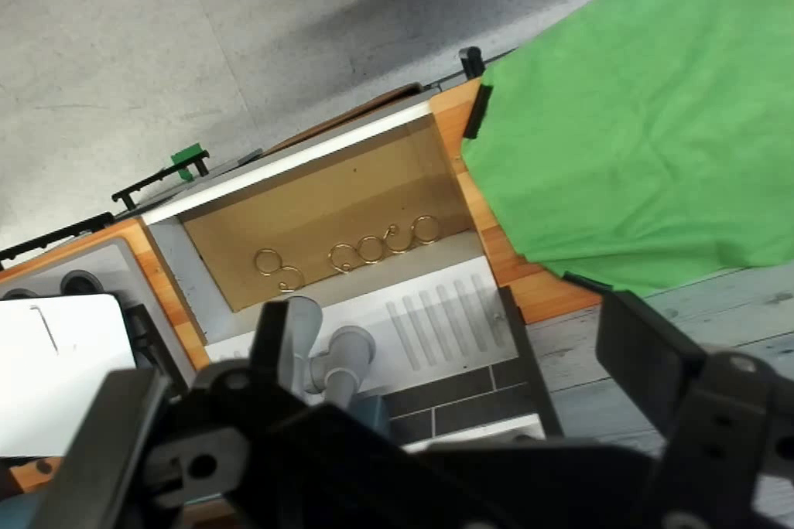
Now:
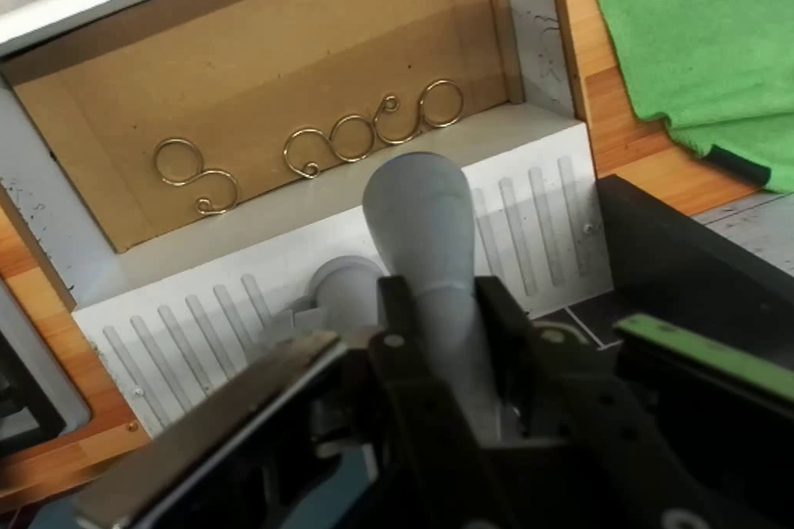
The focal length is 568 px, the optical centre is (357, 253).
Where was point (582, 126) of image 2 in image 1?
[483, 257]
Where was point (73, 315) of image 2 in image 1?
[205, 347]
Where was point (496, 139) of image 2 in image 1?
[443, 259]
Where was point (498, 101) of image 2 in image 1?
[462, 229]
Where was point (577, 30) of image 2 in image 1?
[473, 206]
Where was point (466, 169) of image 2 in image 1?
[416, 279]
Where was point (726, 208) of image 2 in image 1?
[588, 309]
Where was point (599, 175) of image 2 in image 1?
[499, 286]
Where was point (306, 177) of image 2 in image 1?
[343, 272]
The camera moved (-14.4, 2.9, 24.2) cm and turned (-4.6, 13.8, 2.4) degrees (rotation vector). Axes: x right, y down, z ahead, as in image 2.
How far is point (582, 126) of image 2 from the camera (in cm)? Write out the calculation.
Match in image 1: (483, 257)
Lens distortion: small
With the camera's turn undone = (483, 257) rotated by (4.6, -13.8, -2.4) degrees = (343, 209)
Shift in x = 343 - 582 = -239 px
Pixels from centre = 343 - 357 = -14 px
Depth = (focal length * move right - pixels from centre * move ahead) / shift = (568 * (-14.4) - (-14) * 24.2) / (-239) = (-8179.2 - (-338.8)) / (-239) = -7840.4 / (-239) = 32.8 cm
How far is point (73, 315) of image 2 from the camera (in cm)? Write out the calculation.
Match in image 1: (205, 347)
Lens distortion: small
With the camera's turn undone = (205, 347) rotated by (4.6, -13.8, -2.4) degrees = (51, 317)
Shift in x = 51 - 73 = -22 px
Pixels from centre = 51 - 357 = -306 px
Depth = (focal length * move right - pixels from centre * move ahead) / shift = (568 * (-14.4) - (-306) * 24.2) / (-22) = (-8179.2 - (-7405.2)) / (-22) = -774 / (-22) = 35.2 cm
